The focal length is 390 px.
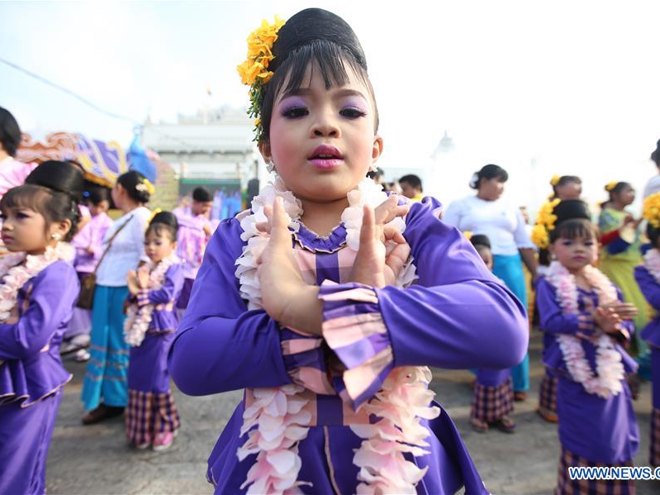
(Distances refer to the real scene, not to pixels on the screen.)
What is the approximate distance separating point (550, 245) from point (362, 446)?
2555 mm

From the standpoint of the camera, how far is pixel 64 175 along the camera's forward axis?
2.34 meters

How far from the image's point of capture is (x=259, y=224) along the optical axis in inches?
40.0

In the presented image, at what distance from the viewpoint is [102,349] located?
3.66m

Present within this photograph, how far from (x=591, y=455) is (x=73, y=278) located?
3044 millimetres

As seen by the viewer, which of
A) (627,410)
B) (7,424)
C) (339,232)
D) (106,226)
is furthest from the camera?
(106,226)

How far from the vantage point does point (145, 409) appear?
315cm

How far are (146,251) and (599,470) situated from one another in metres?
3.59

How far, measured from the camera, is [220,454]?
1.09 meters

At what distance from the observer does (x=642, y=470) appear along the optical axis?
2.59 meters

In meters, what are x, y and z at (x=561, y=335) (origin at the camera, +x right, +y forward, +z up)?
(1.47, 2.49, -0.56)

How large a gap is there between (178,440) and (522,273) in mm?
3647

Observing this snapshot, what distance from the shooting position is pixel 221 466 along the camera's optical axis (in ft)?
3.44

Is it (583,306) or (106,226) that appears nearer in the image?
(583,306)

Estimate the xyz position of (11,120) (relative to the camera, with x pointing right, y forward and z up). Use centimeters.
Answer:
(-240, 291, 96)

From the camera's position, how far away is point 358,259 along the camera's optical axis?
855 mm

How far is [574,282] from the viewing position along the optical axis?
2577 millimetres

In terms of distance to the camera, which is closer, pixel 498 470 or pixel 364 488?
pixel 364 488

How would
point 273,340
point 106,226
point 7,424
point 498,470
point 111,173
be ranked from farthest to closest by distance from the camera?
1. point 111,173
2. point 106,226
3. point 498,470
4. point 7,424
5. point 273,340

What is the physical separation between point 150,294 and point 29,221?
4.12 feet

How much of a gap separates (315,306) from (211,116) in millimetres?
43671

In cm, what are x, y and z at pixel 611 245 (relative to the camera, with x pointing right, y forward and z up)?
(320, 445, 3)

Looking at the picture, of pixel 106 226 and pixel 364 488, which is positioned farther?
pixel 106 226
